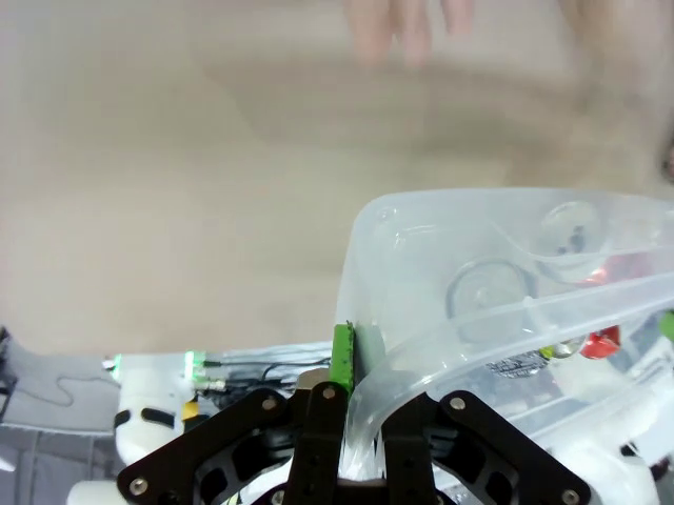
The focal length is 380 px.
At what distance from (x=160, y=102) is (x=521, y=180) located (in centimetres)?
35.7

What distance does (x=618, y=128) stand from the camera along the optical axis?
34.2 cm

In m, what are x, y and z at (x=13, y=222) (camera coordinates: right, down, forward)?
(-0.333, -0.037, 0.290)

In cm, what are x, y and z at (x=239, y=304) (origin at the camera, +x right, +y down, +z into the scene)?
(-11.2, 5.4, 42.7)

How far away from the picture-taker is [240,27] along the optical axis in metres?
0.233

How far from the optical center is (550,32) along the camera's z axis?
0.259 meters

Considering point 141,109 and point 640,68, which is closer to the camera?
point 141,109

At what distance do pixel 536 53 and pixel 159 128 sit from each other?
12.99 inches

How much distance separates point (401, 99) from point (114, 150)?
0.245m

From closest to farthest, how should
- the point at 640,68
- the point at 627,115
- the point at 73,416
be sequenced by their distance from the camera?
the point at 640,68 < the point at 627,115 < the point at 73,416

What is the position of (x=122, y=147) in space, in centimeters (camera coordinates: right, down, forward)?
(-17.9, -9.2, 27.5)

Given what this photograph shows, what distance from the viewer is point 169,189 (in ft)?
1.023

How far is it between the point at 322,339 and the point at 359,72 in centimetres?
34.1

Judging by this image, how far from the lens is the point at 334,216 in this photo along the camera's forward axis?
0.366 meters

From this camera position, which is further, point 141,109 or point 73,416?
point 73,416

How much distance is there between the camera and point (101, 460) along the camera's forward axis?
96.77 inches

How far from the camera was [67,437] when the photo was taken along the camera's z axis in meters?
2.481

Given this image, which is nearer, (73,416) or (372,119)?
(372,119)

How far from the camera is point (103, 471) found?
242.7 centimetres

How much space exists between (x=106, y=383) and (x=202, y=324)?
84.50 inches

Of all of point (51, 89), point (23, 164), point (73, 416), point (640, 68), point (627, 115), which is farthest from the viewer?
point (73, 416)

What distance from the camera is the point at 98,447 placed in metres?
2.494

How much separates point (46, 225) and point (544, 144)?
51.5 cm
